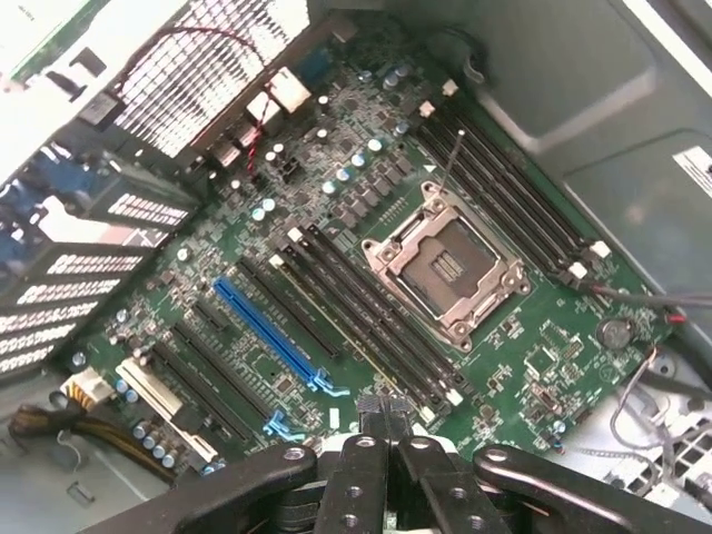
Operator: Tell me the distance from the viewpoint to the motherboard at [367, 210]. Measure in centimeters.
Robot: It's roughly 29.6 cm from the lens.
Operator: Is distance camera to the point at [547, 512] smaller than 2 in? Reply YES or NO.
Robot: NO
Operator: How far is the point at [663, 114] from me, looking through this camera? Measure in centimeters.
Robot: That's 18.7 cm.
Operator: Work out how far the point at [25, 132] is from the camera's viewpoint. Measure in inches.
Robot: Its depth is about 5.7 in.
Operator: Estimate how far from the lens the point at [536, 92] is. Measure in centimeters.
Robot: Close to 24.9 cm.
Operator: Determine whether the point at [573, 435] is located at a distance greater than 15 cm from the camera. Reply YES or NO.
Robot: YES
